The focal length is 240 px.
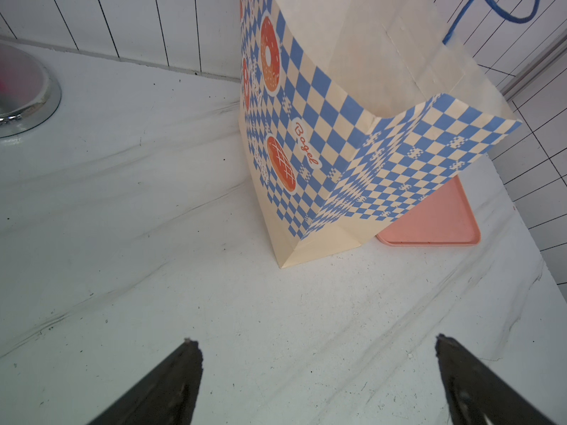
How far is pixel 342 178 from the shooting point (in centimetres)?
15.8

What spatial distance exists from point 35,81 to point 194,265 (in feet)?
1.047

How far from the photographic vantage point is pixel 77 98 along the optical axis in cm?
39.3

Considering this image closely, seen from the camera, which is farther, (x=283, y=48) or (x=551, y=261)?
(x=551, y=261)

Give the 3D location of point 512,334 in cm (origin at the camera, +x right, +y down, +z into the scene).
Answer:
(44.1, 22.1, 40.7)

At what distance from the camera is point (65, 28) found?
16.79 inches

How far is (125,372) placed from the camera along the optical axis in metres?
0.276

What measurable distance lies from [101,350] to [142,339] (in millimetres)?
37

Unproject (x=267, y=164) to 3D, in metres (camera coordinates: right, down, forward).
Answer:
(-0.015, -0.048, 0.258)

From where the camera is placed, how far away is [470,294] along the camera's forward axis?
42.0 centimetres

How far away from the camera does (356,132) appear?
0.128 metres

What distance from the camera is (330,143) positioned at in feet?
0.487

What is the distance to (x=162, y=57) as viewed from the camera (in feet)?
1.543

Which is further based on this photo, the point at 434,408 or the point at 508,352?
the point at 508,352

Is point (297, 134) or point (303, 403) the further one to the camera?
point (303, 403)

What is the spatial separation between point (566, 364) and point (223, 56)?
887 mm

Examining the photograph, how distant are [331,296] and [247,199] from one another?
194 millimetres
